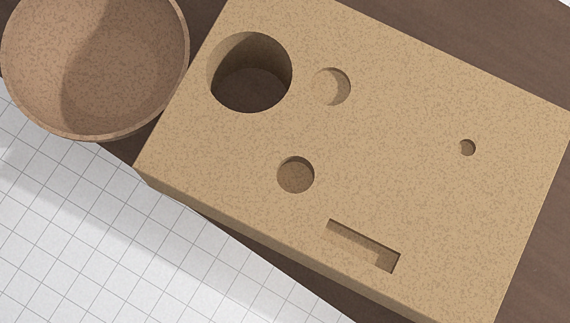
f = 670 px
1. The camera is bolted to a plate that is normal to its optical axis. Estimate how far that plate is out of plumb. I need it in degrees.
77
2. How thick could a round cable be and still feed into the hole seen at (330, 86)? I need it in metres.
0.02
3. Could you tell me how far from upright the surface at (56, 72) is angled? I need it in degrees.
48
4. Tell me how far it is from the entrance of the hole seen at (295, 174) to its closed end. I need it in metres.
0.01
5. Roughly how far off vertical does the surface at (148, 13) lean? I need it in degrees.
37
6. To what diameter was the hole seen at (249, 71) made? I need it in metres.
0.04
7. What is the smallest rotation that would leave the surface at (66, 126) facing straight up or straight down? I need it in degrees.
58
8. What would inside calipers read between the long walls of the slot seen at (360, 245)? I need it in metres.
0.01
